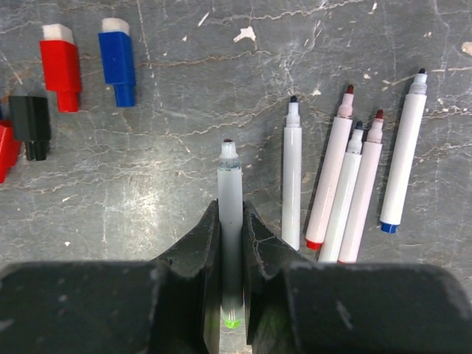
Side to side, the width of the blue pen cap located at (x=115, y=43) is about 1.5 cm.
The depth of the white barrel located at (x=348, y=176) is 14.7 cm.
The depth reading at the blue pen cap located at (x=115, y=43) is 13.5 cm.
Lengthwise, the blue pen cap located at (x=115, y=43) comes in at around 3.4 cm.
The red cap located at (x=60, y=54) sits 13.7 cm from the camera.
